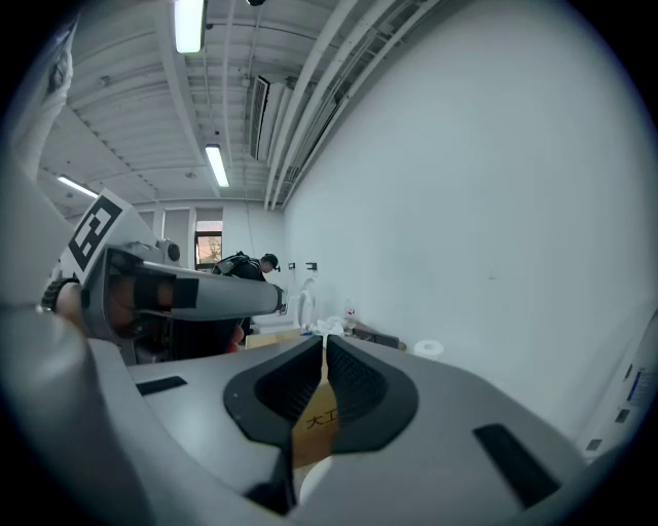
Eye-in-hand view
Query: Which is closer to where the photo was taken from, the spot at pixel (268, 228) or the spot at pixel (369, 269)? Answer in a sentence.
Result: Between the spot at pixel (268, 228) and the spot at pixel (369, 269), the lens is nearest to the spot at pixel (369, 269).
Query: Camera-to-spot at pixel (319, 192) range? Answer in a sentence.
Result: The distance between the lens and the spot at pixel (319, 192) is 174 centimetres.
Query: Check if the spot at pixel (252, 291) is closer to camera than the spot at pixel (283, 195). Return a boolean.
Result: true
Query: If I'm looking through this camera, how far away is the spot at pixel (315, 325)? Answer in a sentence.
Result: The spot at pixel (315, 325) lies at roughly 103 centimetres from the camera.
